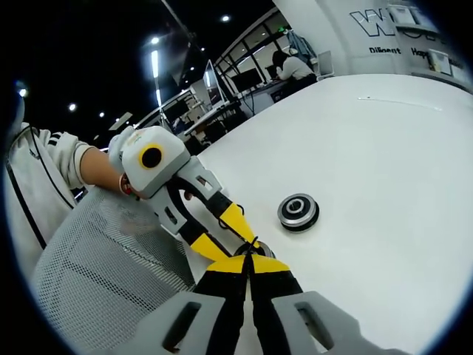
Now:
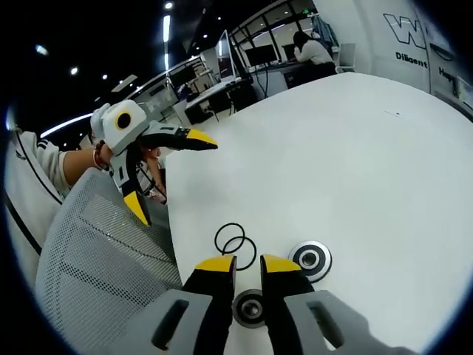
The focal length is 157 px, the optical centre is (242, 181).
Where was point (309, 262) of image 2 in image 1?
[301, 210]
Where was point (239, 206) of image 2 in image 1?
[239, 194]
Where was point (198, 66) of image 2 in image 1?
[189, 99]
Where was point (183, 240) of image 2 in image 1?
hidden
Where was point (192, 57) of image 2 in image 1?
[182, 91]
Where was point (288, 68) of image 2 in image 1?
[274, 88]
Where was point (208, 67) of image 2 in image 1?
[199, 99]
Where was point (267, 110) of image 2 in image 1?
[256, 124]
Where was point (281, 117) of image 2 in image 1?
[268, 127]
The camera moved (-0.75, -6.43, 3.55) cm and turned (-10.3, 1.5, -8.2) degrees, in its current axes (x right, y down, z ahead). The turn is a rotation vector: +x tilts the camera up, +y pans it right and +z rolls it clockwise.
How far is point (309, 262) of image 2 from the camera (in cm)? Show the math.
Same point in image 1: (301, 210)
Lens distortion: too large to triangulate
Depth by eye ≈ 12.1 cm
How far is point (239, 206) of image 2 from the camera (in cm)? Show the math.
Same point in image 1: (239, 194)
Lens distortion: small
With the camera's turn undone = (239, 194) rotated by (10.3, -1.5, 8.2) degrees = (235, 165)
Disparity in y = 165 - 206 = -41 px
Pixels from centre = 165 - 181 = -16 px
Depth = (focal length · move down - pixels from centre · move ahead) / disparity = (157 · (-6.43) - (-16) · 3.55) / (-41) = (-1009.51 - (-56.8)) / (-41) = -952.71 / (-41) = 23.2 cm
